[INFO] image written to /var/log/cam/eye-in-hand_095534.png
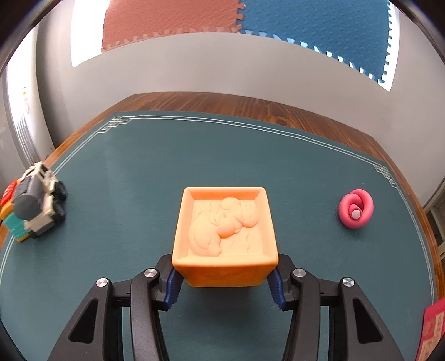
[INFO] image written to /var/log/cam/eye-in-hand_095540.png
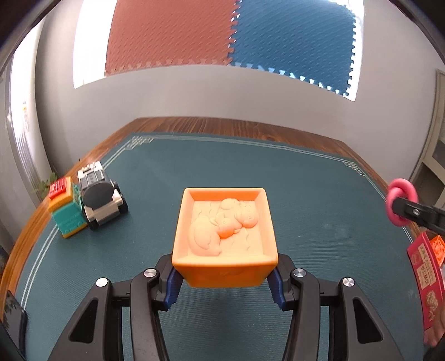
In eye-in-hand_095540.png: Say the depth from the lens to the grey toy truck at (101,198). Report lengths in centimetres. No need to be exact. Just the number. 18
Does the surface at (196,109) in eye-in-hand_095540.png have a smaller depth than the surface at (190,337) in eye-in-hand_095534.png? No
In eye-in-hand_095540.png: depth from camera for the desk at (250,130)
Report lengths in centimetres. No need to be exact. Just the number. 56
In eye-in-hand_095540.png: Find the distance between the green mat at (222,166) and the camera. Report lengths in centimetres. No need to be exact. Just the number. 35
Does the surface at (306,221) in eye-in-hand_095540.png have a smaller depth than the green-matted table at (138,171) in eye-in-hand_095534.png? No
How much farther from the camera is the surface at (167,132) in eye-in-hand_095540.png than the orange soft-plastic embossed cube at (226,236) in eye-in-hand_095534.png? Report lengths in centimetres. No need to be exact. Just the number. 39
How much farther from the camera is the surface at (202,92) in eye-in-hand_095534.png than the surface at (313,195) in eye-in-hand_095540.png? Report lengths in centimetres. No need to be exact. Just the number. 22
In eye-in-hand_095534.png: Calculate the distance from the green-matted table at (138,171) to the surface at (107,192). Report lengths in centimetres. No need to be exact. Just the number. 5
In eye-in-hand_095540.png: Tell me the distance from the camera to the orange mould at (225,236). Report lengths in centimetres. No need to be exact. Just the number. 9
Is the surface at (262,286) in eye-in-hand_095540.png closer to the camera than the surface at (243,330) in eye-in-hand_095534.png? No
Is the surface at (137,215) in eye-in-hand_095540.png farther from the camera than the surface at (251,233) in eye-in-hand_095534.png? Yes
